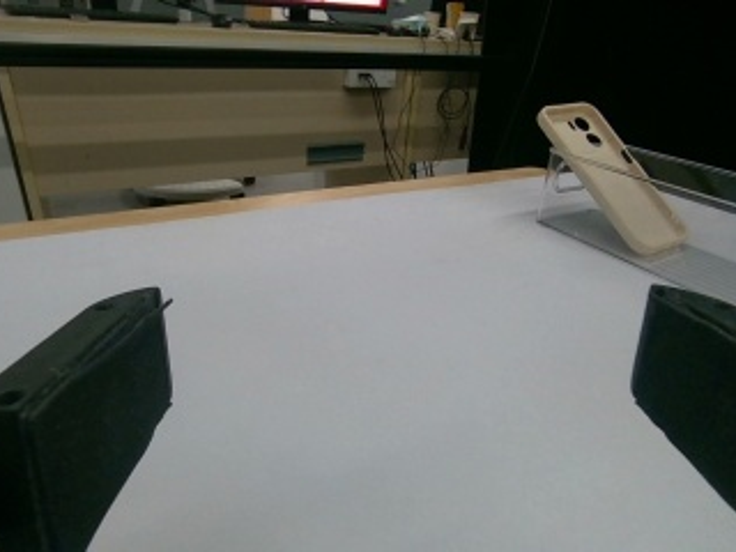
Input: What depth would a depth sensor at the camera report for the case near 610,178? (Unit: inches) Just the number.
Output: 18.4
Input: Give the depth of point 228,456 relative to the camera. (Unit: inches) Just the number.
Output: 8.2
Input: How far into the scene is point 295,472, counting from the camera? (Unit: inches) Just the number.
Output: 8.0
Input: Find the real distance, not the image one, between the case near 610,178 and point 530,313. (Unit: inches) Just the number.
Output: 8.2
